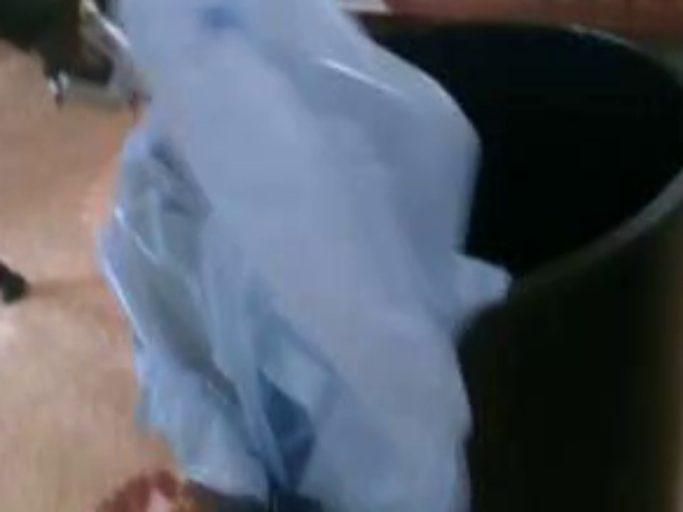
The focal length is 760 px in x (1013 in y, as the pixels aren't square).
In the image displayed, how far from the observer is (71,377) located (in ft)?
2.241

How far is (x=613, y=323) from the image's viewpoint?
23.9cm

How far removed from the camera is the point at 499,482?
242mm

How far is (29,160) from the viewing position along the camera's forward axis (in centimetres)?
107.6

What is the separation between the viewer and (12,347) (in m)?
0.730

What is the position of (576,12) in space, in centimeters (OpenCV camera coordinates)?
(25.0, -19.9, 88.8)

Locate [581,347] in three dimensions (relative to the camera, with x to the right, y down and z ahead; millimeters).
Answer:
(68, 20, 236)

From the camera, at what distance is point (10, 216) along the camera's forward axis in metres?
0.955

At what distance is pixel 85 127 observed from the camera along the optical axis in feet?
3.729

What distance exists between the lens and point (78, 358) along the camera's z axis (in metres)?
0.704

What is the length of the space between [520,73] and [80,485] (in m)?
0.398

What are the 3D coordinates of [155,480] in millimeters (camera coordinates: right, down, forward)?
(-145, 131, 574)

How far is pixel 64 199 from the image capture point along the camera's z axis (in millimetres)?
960
